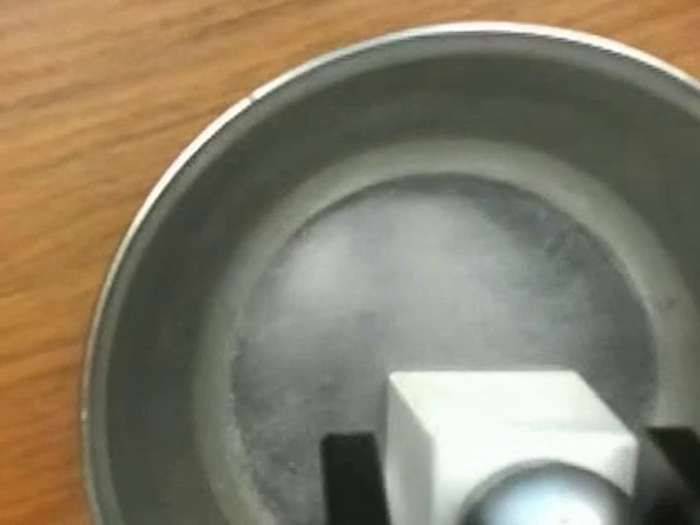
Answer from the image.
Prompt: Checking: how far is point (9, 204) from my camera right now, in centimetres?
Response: Around 22.7 centimetres

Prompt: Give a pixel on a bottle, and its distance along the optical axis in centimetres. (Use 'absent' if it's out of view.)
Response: absent

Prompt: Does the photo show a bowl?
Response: Yes

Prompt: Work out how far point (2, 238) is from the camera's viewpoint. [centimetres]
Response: Around 22.7 centimetres

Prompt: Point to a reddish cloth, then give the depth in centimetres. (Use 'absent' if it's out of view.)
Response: absent

